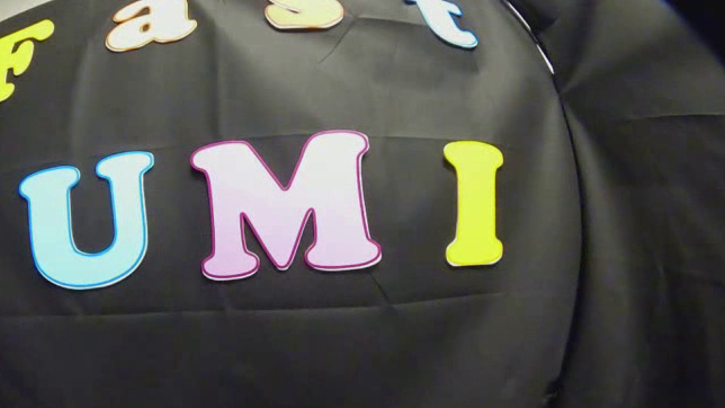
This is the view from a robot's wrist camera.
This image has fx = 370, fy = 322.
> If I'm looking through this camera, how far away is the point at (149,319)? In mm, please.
609 millimeters
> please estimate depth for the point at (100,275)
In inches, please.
23.8 inches
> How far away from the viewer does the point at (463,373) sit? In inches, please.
28.6 inches
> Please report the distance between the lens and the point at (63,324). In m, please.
0.562 meters
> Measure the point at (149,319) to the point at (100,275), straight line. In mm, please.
153 millimeters
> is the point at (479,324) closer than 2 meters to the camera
Yes
